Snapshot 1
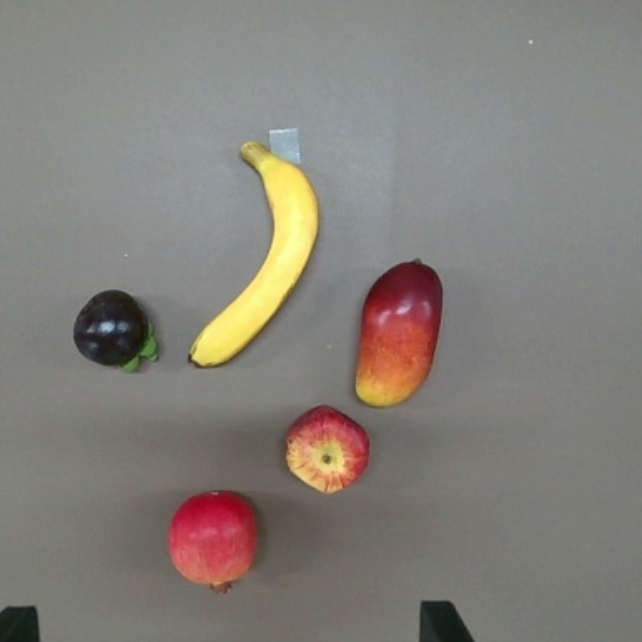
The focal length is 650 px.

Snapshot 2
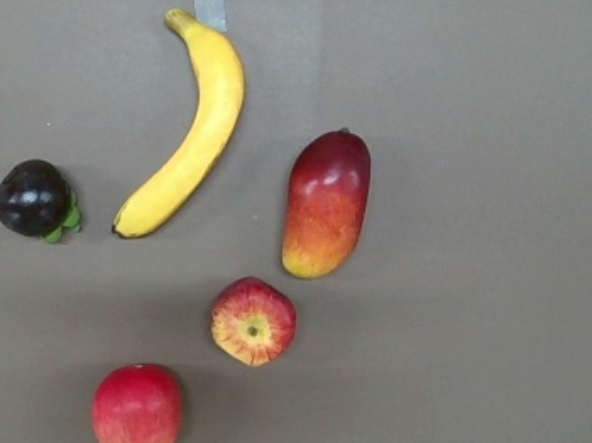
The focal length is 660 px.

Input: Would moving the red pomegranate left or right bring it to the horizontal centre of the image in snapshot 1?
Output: Right
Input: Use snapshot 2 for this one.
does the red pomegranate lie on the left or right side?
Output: Left
